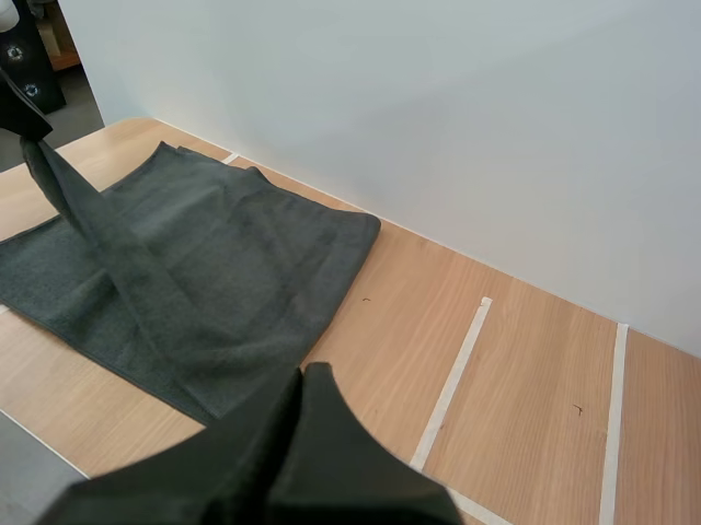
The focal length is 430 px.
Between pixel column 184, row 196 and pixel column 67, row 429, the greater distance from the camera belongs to pixel column 184, row 196.
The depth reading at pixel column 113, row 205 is fifty-six centimetres.
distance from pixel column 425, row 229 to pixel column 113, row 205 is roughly forty-two centimetres
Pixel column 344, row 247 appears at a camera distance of fifty-six centimetres.
